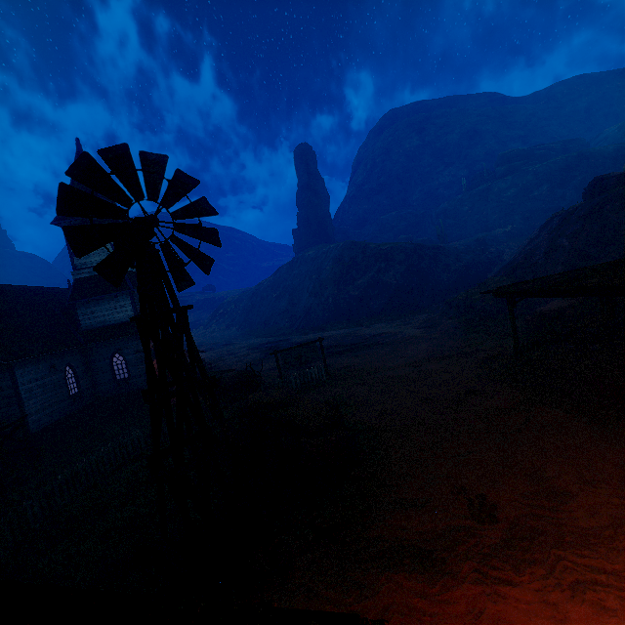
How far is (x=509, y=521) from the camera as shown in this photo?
6008 millimetres

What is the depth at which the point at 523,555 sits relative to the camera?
17.4 ft

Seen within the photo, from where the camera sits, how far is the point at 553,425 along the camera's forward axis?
8836 millimetres

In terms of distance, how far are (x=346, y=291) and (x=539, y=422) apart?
37.7 metres

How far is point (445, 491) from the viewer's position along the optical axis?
7.16m

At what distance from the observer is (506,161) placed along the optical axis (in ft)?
221

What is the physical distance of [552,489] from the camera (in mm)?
6578

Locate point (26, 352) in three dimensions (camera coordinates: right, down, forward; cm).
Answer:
(-1531, 212, 1675)

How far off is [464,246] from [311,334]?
30.2 metres

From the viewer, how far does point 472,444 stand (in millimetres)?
8766

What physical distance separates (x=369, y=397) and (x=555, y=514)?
8238 mm

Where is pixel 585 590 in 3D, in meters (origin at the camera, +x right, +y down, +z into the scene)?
(3.98, 4.05, 4.56)

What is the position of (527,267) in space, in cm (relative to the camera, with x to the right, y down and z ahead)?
(1887, -398, 2739)

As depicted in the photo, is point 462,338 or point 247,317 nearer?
point 462,338

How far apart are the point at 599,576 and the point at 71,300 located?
27.3m

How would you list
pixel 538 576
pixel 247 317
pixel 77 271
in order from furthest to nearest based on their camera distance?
1. pixel 247 317
2. pixel 77 271
3. pixel 538 576

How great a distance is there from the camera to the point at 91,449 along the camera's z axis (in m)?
14.9

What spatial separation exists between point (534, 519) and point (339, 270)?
1816 inches

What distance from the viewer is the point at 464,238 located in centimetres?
6425

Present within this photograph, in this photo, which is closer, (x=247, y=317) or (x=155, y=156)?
(x=155, y=156)

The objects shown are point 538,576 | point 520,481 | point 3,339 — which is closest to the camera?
point 538,576

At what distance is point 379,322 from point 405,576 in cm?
3253

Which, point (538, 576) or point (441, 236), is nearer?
point (538, 576)
